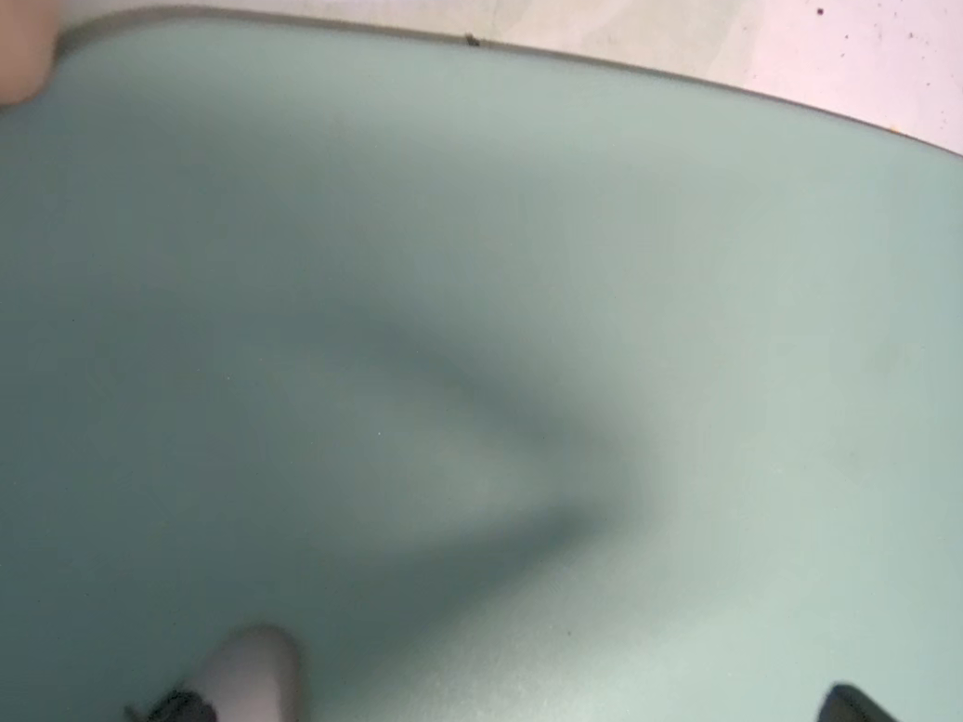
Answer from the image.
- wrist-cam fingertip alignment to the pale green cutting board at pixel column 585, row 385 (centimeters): right: 1.3, up: 2.1
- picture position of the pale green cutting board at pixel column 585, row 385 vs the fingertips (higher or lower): higher
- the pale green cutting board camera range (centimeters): 12.6
